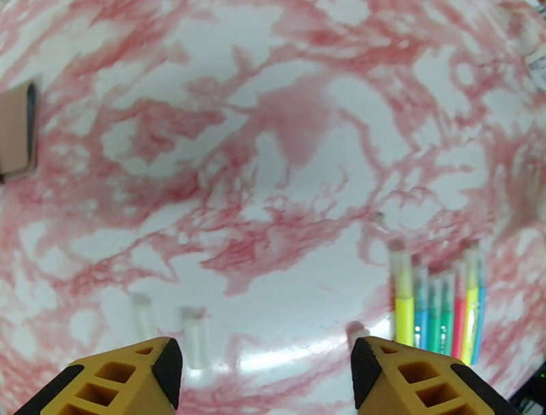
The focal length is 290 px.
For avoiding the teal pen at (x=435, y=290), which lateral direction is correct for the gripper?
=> Left
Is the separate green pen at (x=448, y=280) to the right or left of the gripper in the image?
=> Right
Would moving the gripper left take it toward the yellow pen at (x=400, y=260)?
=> Nope
